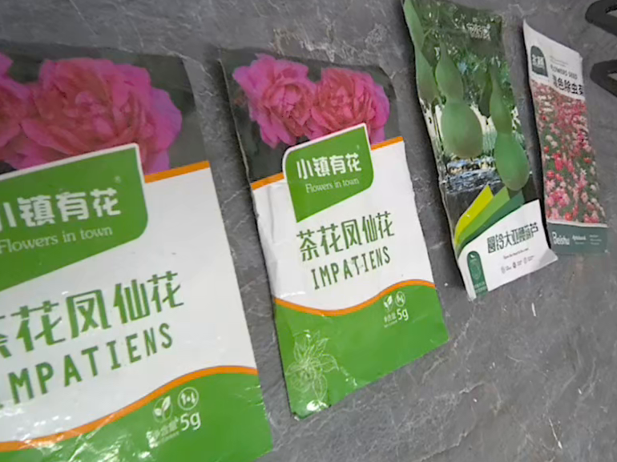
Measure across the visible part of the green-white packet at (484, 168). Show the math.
Real span ≈ 17.8 cm
Edges: (447, 1), (510, 280)
Span in the image = sqrt((510 - 447)^2 + (280 - 1)^2) = 286 px
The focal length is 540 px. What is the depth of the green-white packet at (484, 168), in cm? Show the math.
Distance from the camera = focal length * real span / span in the image = 540 * 17.8 / 286 = 33.6 cm
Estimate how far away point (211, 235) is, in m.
0.207
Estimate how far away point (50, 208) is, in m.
0.166
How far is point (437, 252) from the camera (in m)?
0.311
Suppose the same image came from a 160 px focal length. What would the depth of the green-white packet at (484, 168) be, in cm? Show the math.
Distance from the camera = focal length * real span / span in the image = 160 * 17.8 / 286 = 10.0 cm
